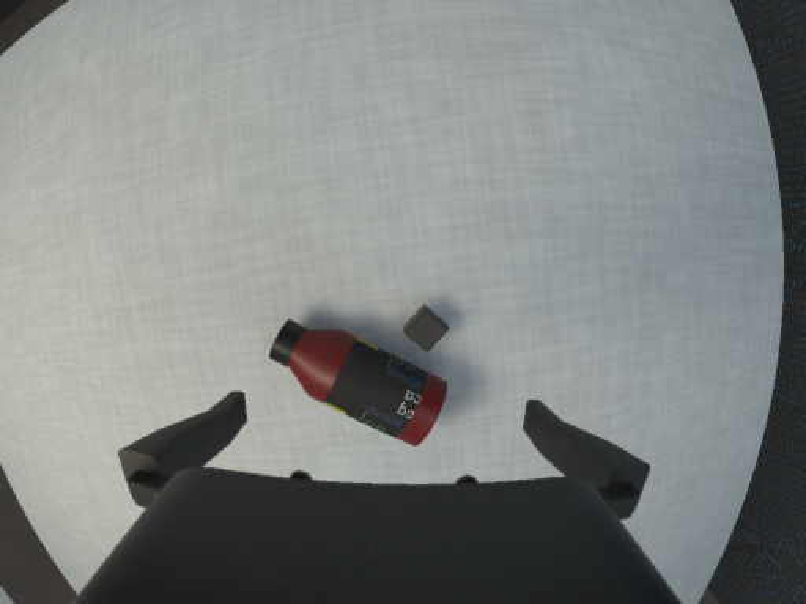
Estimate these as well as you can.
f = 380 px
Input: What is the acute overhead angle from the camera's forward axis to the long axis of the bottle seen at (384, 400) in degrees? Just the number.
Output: 67
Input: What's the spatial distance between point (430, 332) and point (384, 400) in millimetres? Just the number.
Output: 54
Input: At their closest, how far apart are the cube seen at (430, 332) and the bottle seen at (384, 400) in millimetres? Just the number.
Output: 12
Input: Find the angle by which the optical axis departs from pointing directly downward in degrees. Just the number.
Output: 9
